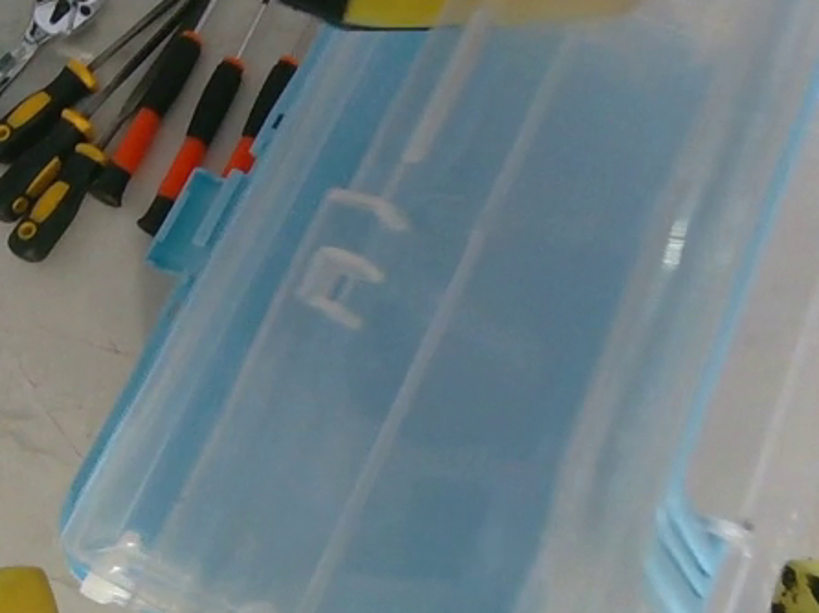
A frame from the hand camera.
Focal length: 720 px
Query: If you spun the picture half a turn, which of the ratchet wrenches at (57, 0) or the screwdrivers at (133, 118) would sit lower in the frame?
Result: the ratchet wrenches
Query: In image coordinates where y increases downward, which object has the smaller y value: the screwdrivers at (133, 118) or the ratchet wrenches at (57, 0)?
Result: the ratchet wrenches
